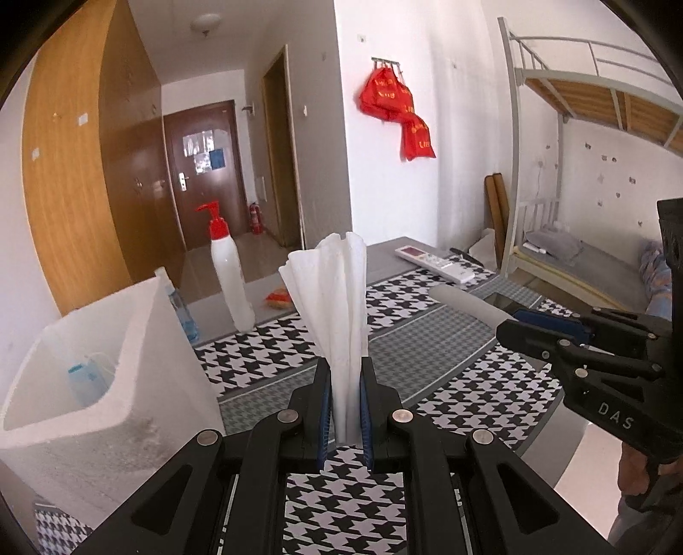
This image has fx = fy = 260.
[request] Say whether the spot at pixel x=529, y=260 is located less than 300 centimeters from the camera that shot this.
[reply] Yes.
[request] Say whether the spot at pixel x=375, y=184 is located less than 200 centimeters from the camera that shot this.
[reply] Yes.
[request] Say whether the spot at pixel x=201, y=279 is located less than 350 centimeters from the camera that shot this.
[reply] Yes.
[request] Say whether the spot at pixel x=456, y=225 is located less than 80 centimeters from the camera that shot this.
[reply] No.
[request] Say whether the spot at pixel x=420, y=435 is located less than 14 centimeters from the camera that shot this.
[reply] Yes.
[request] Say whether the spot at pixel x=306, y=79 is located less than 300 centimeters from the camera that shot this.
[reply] Yes.
